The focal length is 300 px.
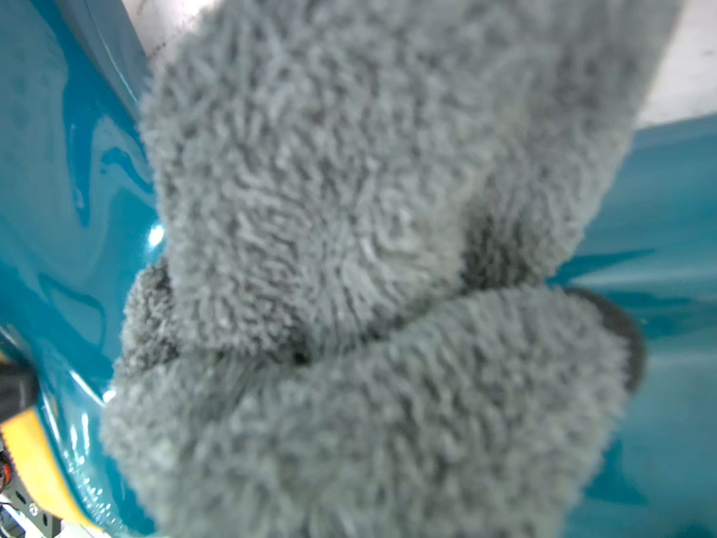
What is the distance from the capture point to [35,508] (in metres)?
0.222

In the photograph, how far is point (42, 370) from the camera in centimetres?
11.5

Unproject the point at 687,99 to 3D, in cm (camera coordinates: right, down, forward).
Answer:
(7.5, -3.6, 7.5)

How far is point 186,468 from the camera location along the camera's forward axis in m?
0.058

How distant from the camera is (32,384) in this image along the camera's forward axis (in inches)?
4.39

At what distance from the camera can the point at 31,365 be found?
0.365 feet

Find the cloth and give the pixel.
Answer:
(352, 233)

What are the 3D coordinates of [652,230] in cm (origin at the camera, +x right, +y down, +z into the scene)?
(6.6, -0.8, 7.3)

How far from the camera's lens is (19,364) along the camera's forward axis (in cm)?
10.6

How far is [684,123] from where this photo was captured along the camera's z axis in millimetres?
75

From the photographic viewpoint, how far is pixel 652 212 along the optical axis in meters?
0.074
